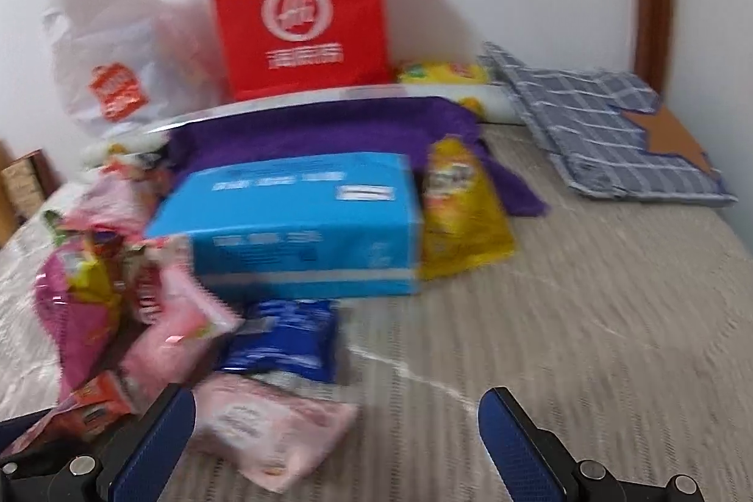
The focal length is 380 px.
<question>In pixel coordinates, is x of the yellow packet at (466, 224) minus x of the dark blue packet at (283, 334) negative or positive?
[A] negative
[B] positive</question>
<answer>[B]</answer>
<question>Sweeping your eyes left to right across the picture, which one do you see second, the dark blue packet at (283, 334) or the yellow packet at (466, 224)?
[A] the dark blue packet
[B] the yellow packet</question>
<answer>[B]</answer>
